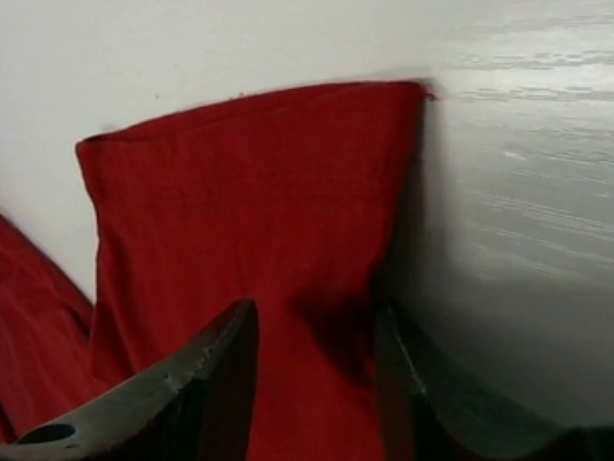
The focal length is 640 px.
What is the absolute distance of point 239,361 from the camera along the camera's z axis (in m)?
0.109

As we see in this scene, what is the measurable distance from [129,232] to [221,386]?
176mm

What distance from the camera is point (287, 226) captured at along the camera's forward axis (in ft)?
0.574

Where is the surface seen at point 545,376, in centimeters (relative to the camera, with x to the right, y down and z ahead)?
(4.7, 2.9, 12.3)

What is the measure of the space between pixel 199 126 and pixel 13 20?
0.671ft

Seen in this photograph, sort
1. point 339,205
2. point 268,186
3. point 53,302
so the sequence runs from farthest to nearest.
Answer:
point 53,302 → point 268,186 → point 339,205

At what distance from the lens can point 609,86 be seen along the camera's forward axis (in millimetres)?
100

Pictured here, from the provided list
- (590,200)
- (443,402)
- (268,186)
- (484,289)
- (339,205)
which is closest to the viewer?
(443,402)

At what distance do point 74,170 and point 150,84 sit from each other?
10.5 centimetres

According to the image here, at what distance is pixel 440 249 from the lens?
5.43 inches

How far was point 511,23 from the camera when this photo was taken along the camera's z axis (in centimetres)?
11.2

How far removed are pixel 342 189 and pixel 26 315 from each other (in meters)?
0.332

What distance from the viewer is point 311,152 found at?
0.525 feet

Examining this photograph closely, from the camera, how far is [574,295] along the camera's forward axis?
0.375 feet

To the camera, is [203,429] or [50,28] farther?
[50,28]

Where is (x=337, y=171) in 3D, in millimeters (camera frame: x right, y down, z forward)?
(8, -14, 154)

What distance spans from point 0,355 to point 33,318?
17.5 centimetres

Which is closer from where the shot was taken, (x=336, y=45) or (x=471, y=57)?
(x=471, y=57)

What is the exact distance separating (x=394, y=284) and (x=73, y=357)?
0.878 ft

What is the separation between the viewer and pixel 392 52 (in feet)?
0.448

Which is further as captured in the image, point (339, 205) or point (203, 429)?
point (339, 205)

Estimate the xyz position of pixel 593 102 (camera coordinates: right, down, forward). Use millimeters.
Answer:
(48, -21, 103)

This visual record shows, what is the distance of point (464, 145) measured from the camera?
0.415 ft
